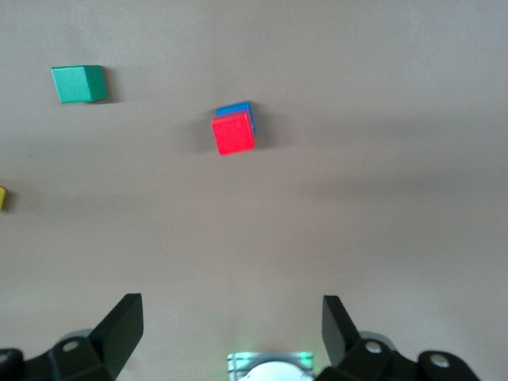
What's the 3D distance the red block near (232, 128) to the blue block near (242, 106), in centimeters? Round it.

About 5 cm.

I'd like to know the width of the red block near (232, 128). [centimeters] Round it.

Close to 5 cm.

Looking at this photo, what's the depth of the blue block near (242, 106), in centimeters? Round it.

45 cm.

